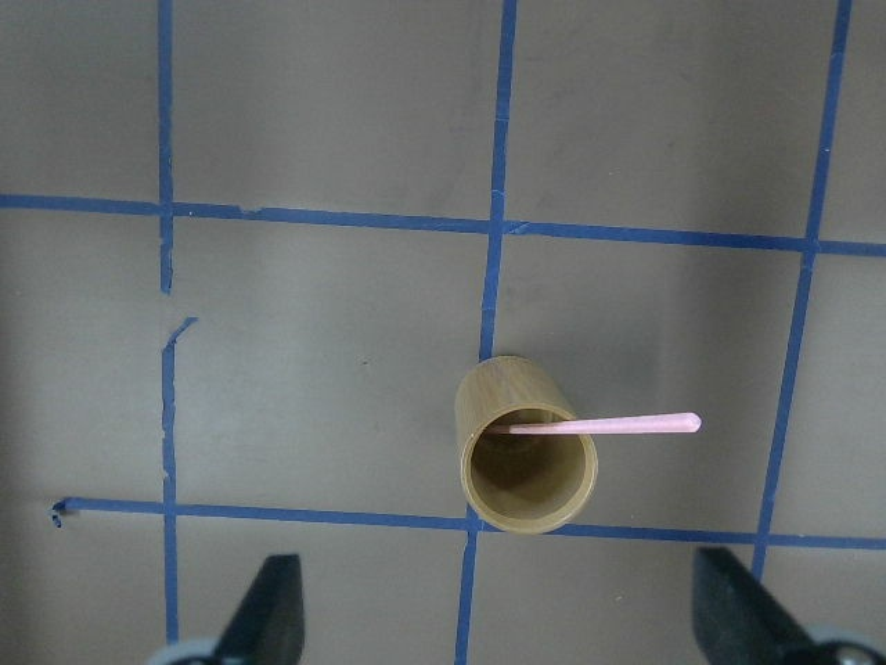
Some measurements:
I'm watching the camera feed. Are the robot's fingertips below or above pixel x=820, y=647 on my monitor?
Above.
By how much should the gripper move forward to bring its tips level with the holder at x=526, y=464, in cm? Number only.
30.3
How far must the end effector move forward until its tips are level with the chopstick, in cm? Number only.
17.8
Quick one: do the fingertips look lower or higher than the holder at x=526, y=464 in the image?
Lower.
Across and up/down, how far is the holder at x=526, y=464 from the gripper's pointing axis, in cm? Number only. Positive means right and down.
4.6, 6.7
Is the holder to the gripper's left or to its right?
right
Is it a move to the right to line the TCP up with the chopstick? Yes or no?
Yes.
